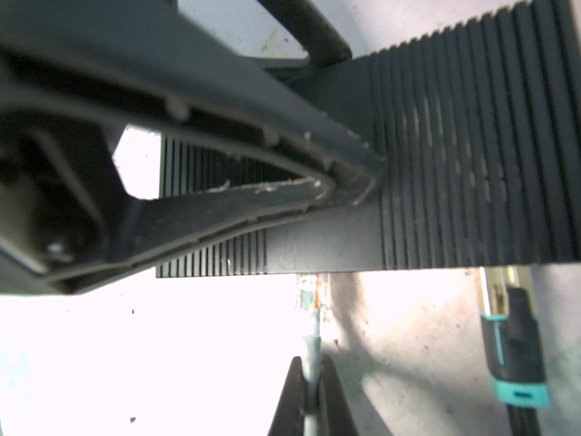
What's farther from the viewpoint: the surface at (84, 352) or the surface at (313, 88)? The surface at (84, 352)
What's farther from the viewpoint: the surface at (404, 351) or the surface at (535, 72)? The surface at (404, 351)
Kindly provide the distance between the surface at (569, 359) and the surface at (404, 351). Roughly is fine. Approx. 5 centimeters
